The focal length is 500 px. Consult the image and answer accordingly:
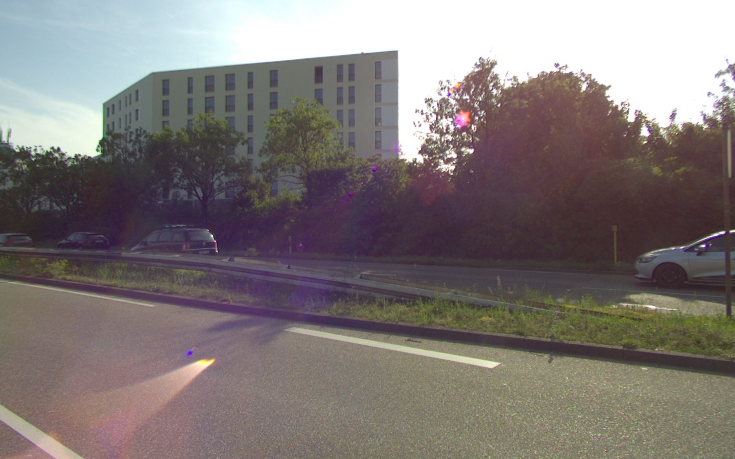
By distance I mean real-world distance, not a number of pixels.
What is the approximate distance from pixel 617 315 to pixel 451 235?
56.2 feet

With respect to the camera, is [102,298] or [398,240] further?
[398,240]

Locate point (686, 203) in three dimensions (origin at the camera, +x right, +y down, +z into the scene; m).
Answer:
(11.28, -0.92, 19.11)

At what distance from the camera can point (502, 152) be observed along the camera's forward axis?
2683 centimetres

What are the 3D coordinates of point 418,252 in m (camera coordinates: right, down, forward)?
(2.37, 1.05, 24.18)

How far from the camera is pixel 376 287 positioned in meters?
9.00

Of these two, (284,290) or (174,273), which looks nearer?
(284,290)

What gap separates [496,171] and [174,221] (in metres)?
27.9

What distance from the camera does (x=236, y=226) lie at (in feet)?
110

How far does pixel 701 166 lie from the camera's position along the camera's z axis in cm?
2086

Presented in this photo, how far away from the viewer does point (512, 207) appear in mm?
21722

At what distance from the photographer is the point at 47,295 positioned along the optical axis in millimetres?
11029

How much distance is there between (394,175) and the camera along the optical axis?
27.4m

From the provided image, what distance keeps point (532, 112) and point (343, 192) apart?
35.6 feet

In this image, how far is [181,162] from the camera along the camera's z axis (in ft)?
117

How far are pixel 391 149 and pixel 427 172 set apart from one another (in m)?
37.2

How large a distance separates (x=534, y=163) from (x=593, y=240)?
3.87 metres

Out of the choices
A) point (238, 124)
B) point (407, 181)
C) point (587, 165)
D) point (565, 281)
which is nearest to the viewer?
point (565, 281)

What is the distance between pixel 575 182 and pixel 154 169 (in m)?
26.3

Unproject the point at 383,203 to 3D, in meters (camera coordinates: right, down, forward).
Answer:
(0.76, -1.31, 25.83)

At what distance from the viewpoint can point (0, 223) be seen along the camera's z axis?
2194 inches

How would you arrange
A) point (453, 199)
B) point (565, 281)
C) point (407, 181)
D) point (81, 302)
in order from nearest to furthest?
point (81, 302) → point (565, 281) → point (453, 199) → point (407, 181)
